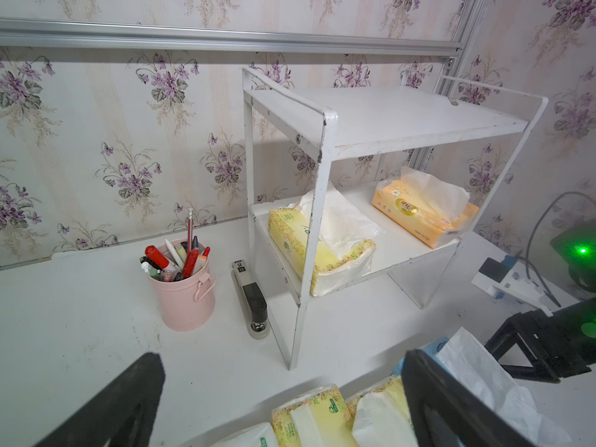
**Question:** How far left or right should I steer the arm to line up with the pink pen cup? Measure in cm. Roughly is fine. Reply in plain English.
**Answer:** Estimate: 15 cm to the left.

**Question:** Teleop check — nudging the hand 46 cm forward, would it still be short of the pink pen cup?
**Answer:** Nope

